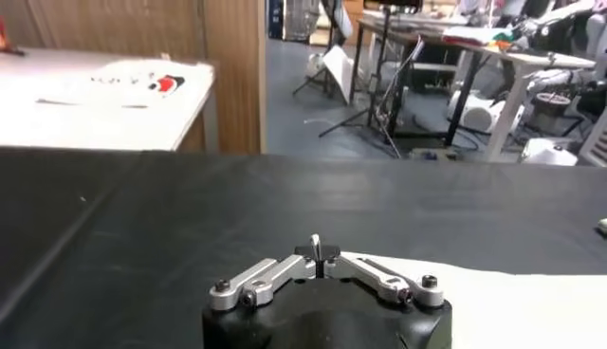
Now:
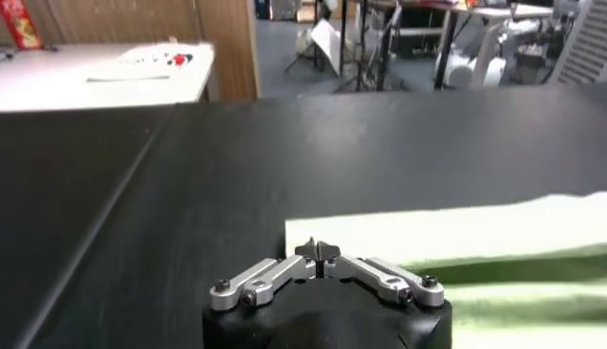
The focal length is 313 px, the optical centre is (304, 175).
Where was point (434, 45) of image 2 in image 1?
[448, 81]
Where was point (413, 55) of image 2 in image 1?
[425, 90]
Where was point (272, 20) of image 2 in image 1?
[284, 40]
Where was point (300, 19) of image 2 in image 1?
[312, 42]
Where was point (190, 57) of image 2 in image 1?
[180, 81]
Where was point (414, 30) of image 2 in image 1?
[429, 65]
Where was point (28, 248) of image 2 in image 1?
out of view
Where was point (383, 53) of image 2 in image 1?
[399, 88]
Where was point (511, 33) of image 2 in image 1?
[539, 81]
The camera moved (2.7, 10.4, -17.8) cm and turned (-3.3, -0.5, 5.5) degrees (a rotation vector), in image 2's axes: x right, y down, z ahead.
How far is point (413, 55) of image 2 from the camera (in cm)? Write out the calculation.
Same point in image 1: (425, 90)
Lens distortion: small
Corrected for the turn = (425, 90) rotated by (3.3, 0.5, -5.5) degrees = (421, 58)
Parallax in x = 421 - 413 = 8 px, too small to triangulate
Depth: about 377.4 cm
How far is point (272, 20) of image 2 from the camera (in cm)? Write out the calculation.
Same point in image 1: (284, 40)
Lens distortion: small
Corrected for the turn = (284, 40) rotated by (3.3, 0.5, -5.5) degrees = (272, 21)
Parallax in y = 21 - 20 = 1 px, too small to triangulate
Depth: about 579.5 cm
